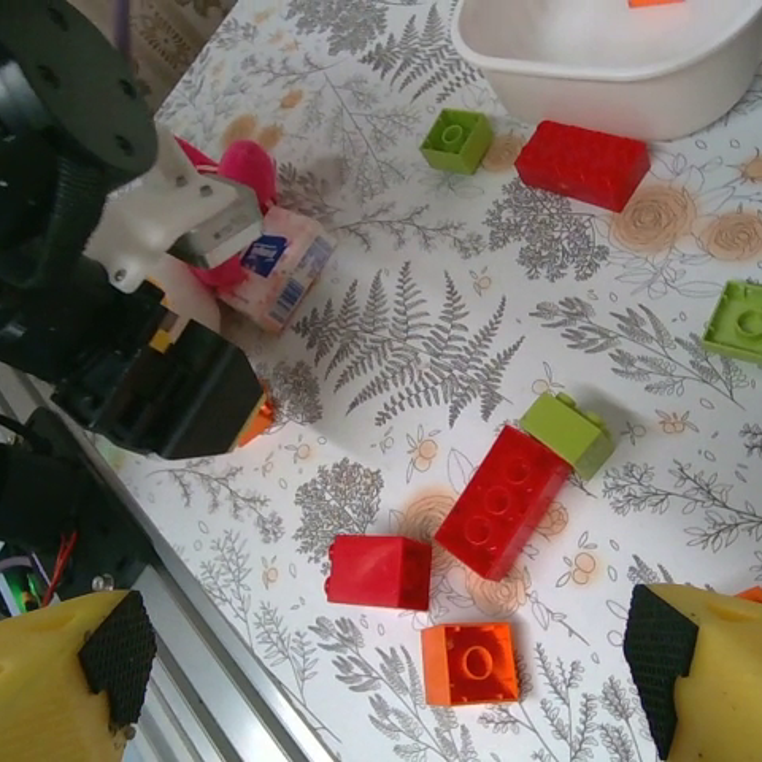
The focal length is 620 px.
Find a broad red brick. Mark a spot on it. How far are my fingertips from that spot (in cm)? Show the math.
Where the fingertips would meet: at (390, 616), depth ≈ 9.3 cm
Broad red brick: at (584, 164), depth ≈ 32.5 cm
Ahead = object depth - fingertip depth = 32.5 - 9.3 = 23.2 cm
Right of the fingertips ≈ 10.6 cm
Down from the fingertips ≈ -15.0 cm
Total distance = sqrt(ahead^2 + right^2 + down^2) = sqrt(23.2^2 + 10.6^2 + (-15.0)^2) = 29.6 cm
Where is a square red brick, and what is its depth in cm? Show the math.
Position in the image: (381, 572)
Edge pixels: (331, 566), (430, 575)
Apparent size = sqrt((430 - 331)^2 + (575 - 566)^2) = 99 px
Real size ≈ 4.8 cm
Distance = focal length * real size / apparent size = 620 * 4.8 / 99 = 30.1 cm
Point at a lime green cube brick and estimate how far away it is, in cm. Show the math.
Position in the image: (457, 140)
Edge pixels: (450, 172), (464, 110)
Apparent size = sqrt((464 - 450)^2 + (172 - 110)^2) = 64 px
Real size ≈ 3.8 cm
Distance = focal length * real size / apparent size = 620 * 3.8 / 64 = 36.8 cm
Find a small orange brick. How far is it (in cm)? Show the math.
Position in the image: (470, 662)
Edge pixels: (422, 668), (514, 660)
Apparent size = sqrt((514 - 422)^2 + (668 - 660)^2) = 92 px
Real size ≈ 4.0 cm
Distance = focal length * real size / apparent size = 620 * 4.0 / 92 = 27.0 cm
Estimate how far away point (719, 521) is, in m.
0.253
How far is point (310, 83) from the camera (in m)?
0.504
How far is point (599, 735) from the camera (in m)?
0.246
